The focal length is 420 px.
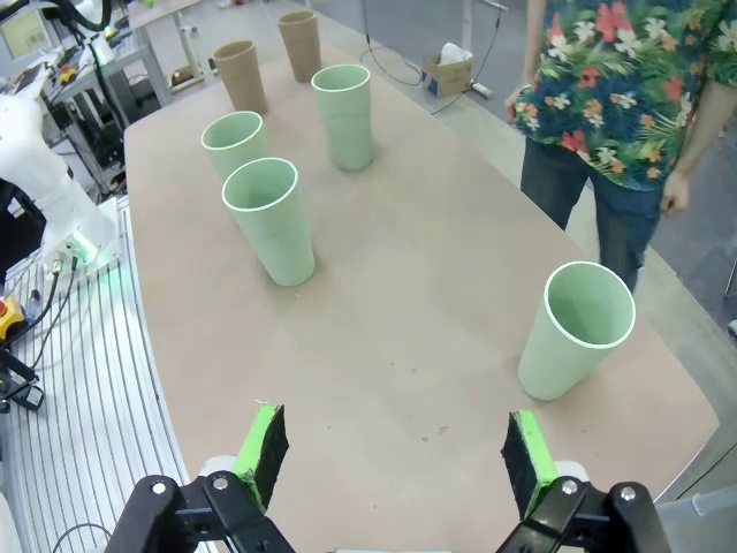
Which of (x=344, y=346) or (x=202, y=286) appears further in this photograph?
(x=202, y=286)

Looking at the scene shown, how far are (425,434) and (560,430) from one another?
0.155m

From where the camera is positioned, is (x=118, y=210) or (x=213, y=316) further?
(x=118, y=210)

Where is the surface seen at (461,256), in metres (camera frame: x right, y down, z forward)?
(0.129, -0.046, 0.556)

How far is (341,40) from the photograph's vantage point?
3017 mm

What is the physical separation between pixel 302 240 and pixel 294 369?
15.7 centimetres

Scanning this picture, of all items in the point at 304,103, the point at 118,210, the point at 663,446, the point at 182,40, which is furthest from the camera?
the point at 182,40

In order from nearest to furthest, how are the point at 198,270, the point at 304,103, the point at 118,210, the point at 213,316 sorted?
the point at 213,316 → the point at 198,270 → the point at 304,103 → the point at 118,210

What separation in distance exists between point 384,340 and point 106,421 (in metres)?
0.530

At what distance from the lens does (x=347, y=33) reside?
310.5cm

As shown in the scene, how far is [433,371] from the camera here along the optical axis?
0.468 m

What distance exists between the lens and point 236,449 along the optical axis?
1.429 feet

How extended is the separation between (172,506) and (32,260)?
1.159 m

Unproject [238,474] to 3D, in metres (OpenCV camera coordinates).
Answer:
(-0.033, 0.048, 0.096)

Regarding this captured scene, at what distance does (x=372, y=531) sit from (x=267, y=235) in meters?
0.343

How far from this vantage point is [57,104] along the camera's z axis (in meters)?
1.634

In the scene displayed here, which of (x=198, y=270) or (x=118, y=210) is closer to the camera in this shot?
(x=198, y=270)

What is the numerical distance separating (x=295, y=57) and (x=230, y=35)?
3.471m

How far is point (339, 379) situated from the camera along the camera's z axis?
47.4 cm

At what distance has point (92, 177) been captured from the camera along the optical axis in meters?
2.073

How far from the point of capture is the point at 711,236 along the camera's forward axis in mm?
1596

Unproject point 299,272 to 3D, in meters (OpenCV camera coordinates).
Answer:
(-0.089, -0.022, 0.535)

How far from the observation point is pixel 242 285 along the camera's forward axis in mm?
565
